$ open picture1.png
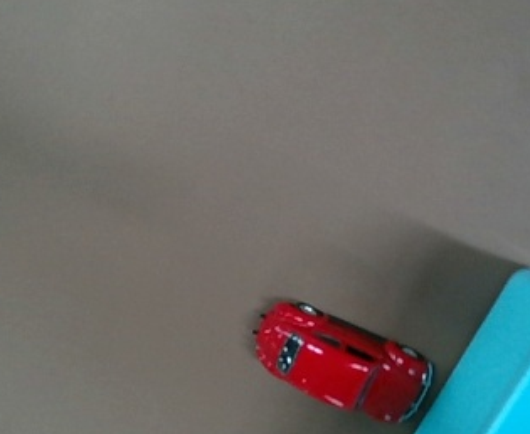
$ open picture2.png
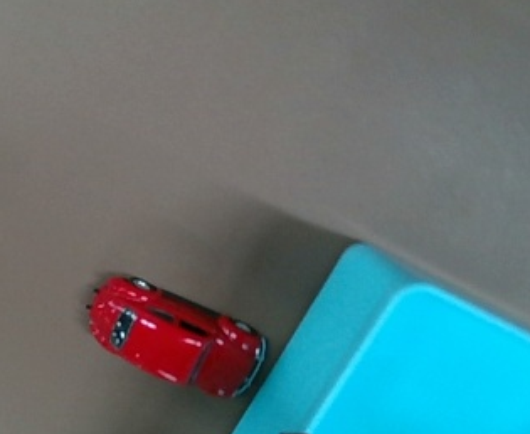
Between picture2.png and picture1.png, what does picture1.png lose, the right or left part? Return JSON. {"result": "right"}
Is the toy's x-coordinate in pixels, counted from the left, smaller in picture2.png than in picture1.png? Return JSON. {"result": "yes"}
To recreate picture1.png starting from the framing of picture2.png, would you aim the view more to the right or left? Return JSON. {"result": "left"}
